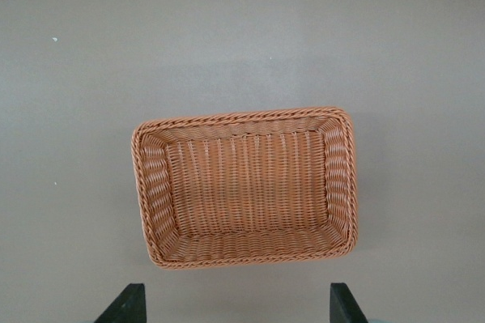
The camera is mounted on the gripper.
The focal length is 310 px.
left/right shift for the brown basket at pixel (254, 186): Right 0.3 cm.
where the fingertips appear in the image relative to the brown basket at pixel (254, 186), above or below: Below.
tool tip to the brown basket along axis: 38.7 cm.
